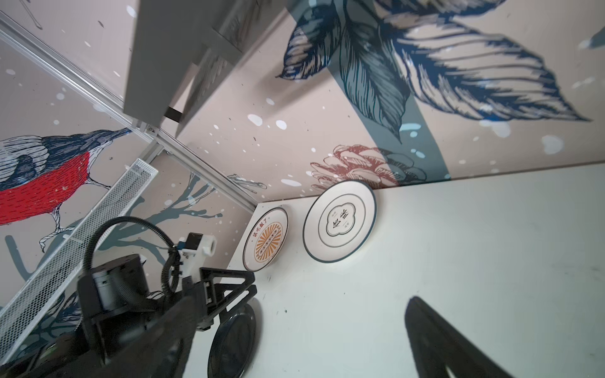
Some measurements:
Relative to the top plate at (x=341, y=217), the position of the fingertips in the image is lower.
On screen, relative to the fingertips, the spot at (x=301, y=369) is lower.
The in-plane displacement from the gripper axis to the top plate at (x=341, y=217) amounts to 9 centimetres to the right and 18 centimetres down.
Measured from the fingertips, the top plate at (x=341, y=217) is 37 centimetres away.
